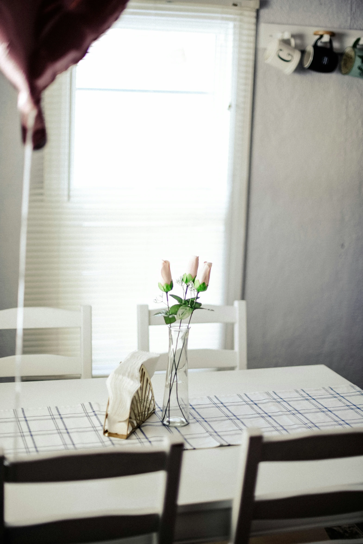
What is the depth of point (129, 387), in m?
1.213
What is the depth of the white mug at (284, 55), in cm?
246.9
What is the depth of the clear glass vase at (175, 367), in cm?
128.5
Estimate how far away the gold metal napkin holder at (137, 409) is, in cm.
126.4
